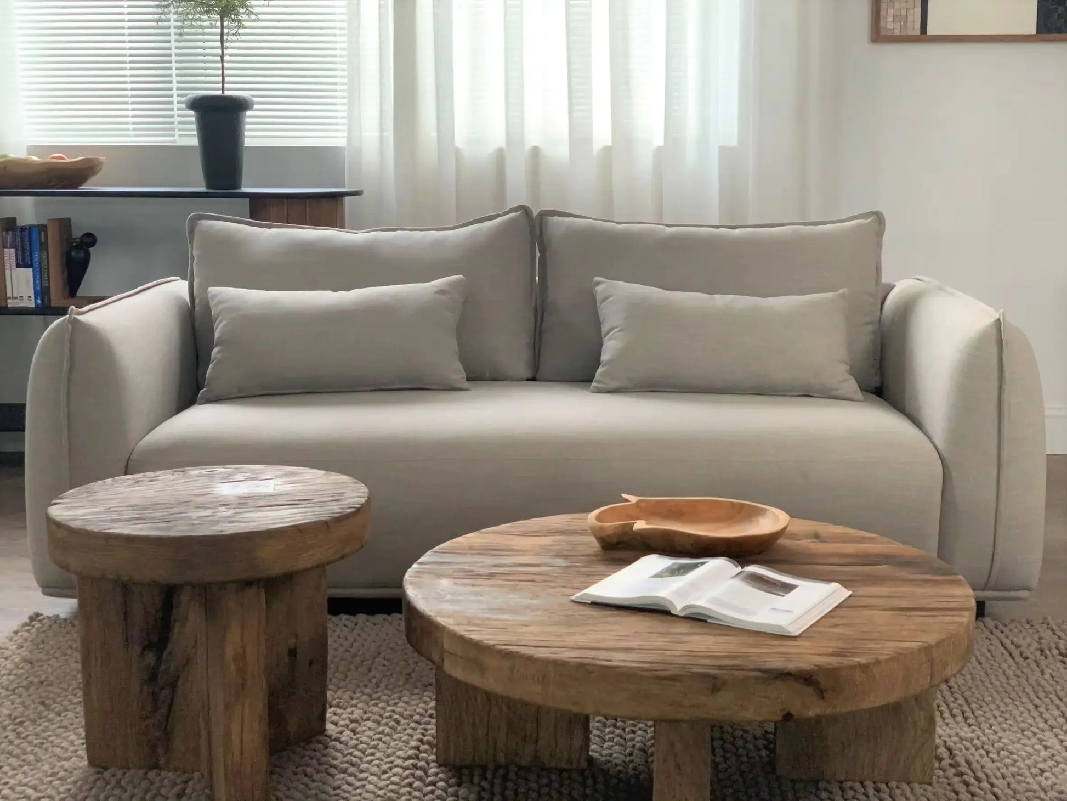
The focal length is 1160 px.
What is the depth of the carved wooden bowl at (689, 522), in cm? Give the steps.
Opposite edges: (588, 522), (785, 531)
Actual span ≈ 30.3 cm
Span in the image = √((785 − 588)² + (531 − 522)²) = 197 px
Depth = focal length × actual span / span in the image = 1160 × 30.3 / 197 = 178.4 cm
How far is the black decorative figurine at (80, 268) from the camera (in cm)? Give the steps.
Opposite edges: (92, 232), (70, 296)
Actual span ≈ 22.5 cm
Span in the image = √((92 − 70)² + (296 − 232)²) = 68 px
Depth = focal length × actual span / span in the image = 1160 × 22.5 / 68 = 383.8 cm
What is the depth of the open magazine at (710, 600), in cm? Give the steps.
Opposite edges: (572, 598), (850, 592)
Actual span ≈ 36.5 cm
Span in the image = √((850 − 572)² + (598 − 592)²) = 278 px
Depth = focal length × actual span / span in the image = 1160 × 36.5 / 278 = 152.3 cm
